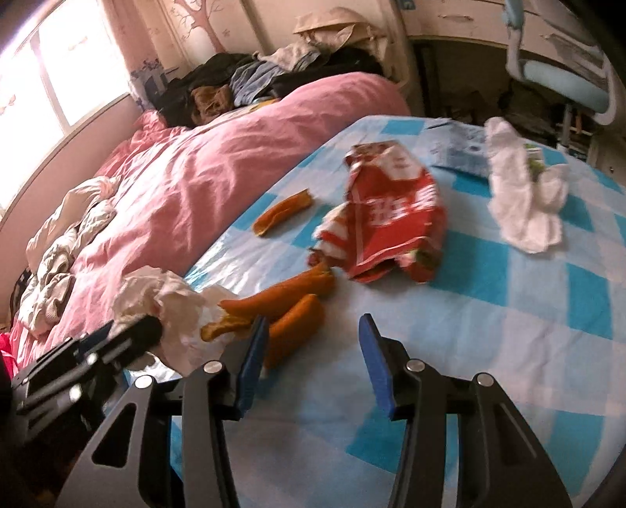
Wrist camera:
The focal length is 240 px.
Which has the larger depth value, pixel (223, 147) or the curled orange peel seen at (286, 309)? Pixel (223, 147).
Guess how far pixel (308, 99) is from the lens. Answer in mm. It's about 382 mm away.
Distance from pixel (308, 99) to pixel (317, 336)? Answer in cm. Around 42.9 cm, point to point.
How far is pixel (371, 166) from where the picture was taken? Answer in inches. Looks like 7.1 in.
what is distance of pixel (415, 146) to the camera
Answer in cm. Roughly 25.3 cm from the viewpoint.
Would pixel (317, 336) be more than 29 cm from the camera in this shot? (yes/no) no
